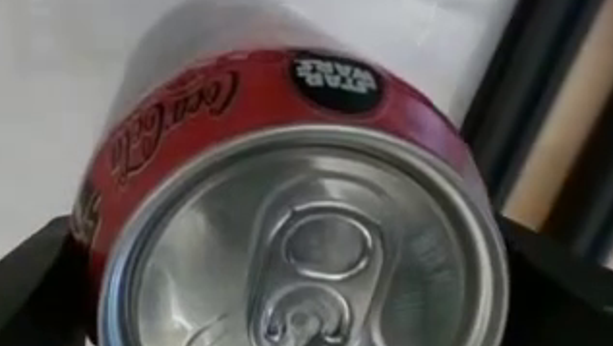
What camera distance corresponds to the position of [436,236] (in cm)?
8.6

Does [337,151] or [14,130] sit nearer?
[337,151]

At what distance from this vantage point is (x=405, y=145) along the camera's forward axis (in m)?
0.081

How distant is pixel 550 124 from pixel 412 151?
184 mm

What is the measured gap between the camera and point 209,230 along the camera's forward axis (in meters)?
0.081

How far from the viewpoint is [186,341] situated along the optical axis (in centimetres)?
8.5

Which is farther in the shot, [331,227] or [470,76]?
[470,76]

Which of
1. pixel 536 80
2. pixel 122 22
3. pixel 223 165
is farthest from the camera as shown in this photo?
pixel 536 80

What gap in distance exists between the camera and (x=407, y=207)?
0.084m

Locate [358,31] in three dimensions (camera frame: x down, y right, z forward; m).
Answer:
(-0.050, 0.018, 0.225)

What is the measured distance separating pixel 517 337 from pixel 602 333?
0.056 ft

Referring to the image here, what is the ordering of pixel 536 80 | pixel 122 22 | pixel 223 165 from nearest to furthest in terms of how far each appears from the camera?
pixel 223 165 → pixel 122 22 → pixel 536 80

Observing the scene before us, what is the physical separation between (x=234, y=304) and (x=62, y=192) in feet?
0.512

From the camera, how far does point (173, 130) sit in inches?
3.18

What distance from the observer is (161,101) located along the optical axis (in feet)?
0.283

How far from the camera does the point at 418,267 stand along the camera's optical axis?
0.087 meters

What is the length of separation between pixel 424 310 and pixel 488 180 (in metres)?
0.163

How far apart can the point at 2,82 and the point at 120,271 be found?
15.1cm

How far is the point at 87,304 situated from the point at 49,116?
143 millimetres

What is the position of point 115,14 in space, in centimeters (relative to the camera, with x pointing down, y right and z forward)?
(-5.3, -6.4, 20.2)

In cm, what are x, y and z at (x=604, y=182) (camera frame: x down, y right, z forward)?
(0.3, 11.1, 25.4)

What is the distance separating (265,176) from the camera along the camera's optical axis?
80 mm
